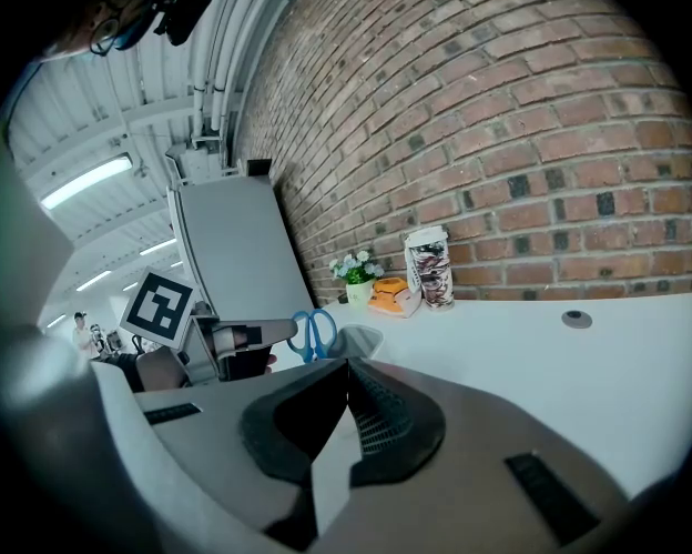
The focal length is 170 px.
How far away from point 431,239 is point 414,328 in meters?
0.188

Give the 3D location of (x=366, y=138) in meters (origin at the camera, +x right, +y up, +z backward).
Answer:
(0.058, 0.404, -0.402)

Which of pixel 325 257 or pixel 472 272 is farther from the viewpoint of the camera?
pixel 325 257

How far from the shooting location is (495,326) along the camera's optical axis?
231 mm

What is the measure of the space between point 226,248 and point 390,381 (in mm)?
869

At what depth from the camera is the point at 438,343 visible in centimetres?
26.3

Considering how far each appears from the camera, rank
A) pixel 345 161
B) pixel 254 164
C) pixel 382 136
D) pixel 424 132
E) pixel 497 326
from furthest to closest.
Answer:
pixel 254 164 > pixel 345 161 > pixel 382 136 > pixel 424 132 > pixel 497 326

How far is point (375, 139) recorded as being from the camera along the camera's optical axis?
1.262 feet

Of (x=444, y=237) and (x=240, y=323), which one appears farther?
(x=444, y=237)

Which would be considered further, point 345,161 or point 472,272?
point 345,161

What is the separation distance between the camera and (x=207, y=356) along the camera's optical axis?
0.112 metres

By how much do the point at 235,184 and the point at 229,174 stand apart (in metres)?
0.758

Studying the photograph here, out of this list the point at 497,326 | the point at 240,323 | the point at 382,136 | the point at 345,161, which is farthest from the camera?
the point at 345,161

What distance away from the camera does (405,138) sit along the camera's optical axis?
1.080ft

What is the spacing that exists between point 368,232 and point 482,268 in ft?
1.152

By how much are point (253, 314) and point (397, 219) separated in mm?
759

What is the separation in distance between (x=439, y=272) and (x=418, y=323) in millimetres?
119

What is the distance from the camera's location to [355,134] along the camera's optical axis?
422mm

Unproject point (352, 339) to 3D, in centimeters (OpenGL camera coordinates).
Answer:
(0.9, -9.7, -25.2)

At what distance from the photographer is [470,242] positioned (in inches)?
12.69

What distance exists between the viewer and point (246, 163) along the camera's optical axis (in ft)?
2.163

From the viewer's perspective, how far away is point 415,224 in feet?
1.350

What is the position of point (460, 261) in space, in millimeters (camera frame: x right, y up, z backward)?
(276, 37, -355)
